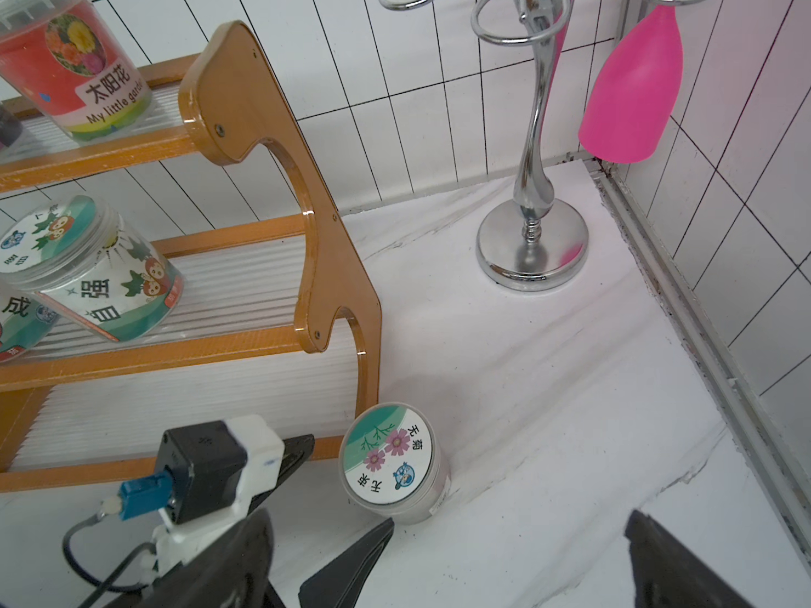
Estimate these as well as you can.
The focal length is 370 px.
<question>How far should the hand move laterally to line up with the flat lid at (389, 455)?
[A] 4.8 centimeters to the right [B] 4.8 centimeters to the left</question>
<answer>[B] 4.8 centimeters to the left</answer>
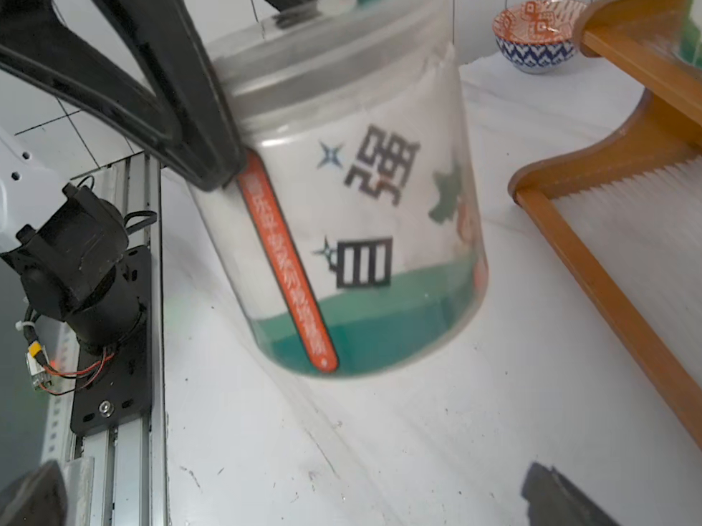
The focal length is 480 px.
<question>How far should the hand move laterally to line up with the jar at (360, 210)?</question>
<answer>1.3 centimeters to the right</answer>
